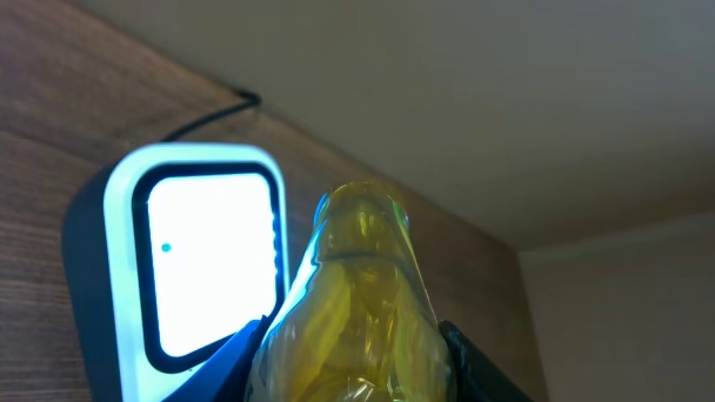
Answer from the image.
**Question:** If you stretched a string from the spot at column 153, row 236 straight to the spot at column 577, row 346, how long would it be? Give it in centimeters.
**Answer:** 74.6

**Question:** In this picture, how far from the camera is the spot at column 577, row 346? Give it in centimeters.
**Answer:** 67.3

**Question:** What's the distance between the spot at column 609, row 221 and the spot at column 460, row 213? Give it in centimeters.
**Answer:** 26.1

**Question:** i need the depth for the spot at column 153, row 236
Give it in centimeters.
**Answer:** 14.2

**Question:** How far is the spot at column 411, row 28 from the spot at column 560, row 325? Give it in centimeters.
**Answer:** 65.0

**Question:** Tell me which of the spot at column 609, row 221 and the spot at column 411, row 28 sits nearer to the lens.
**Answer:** spot at column 411, row 28

